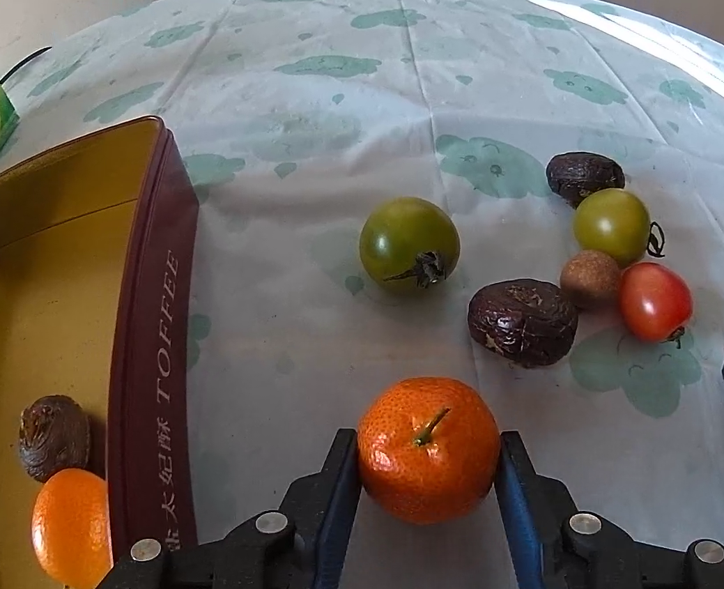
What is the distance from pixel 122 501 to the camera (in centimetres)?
8.5

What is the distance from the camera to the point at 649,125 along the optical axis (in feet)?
0.780

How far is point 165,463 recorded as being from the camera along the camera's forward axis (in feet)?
0.377

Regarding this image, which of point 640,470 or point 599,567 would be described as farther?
point 640,470

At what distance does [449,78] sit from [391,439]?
0.240 meters

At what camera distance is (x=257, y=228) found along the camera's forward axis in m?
0.188

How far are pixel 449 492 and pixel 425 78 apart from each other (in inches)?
9.75

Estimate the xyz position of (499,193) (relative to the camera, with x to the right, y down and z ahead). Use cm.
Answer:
(6.5, -5.0, 19.5)

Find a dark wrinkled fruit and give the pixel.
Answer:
[54,437]

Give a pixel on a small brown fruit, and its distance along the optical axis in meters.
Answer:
[590, 278], 0.147 meters

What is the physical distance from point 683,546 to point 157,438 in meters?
0.188

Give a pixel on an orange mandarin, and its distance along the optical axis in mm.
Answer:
[428,447], 97 mm

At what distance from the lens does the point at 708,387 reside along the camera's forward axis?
0.138 m

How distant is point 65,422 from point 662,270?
0.234m

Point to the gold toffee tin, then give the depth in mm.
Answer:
[153, 304], 132 mm

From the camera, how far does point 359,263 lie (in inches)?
6.89

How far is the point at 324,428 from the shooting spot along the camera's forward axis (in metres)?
0.140

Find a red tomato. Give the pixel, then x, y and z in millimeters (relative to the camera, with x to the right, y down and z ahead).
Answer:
(656, 301), at (111, 1, 135)

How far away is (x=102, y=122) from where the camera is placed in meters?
0.253

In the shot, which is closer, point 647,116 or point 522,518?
point 522,518

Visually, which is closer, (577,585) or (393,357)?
(577,585)

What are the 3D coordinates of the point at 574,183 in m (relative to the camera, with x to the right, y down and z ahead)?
(0.094, -0.052, 0.173)
